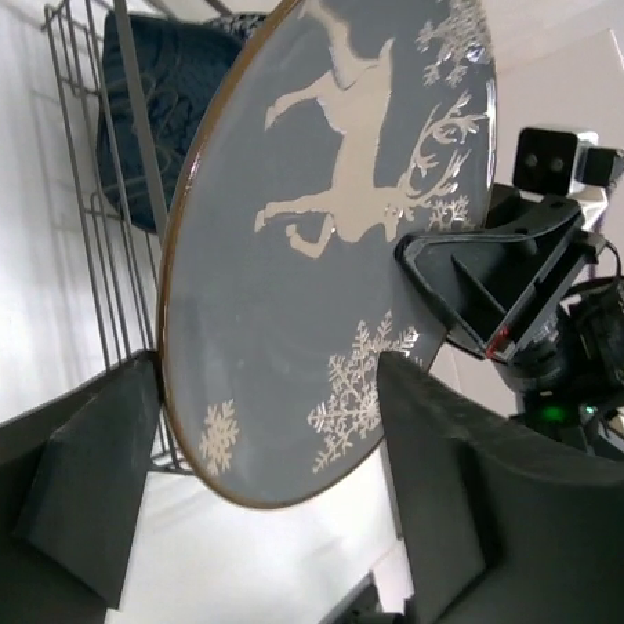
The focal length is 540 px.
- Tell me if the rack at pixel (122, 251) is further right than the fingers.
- nope
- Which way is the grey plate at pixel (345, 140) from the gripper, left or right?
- right
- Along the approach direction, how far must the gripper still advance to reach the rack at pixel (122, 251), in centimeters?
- 23.9 cm
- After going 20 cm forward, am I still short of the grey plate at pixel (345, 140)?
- nope
